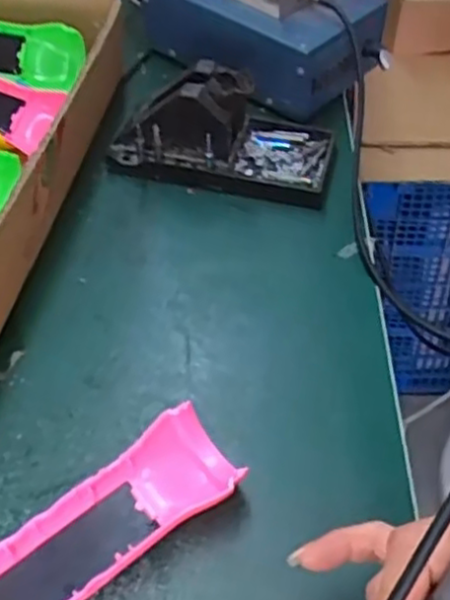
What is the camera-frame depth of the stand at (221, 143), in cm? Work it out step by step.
Edges: (111, 142), (328, 184)
Real size across the line of sight ≈ 15.9 cm
Size in pixels = √((328 − 111)² + (184 − 142)²) = 221 px
Focal length ≈ 710 px
Distance = focal length × real size / size in pixels = 710 × 15.9 / 221 = 51.1 cm
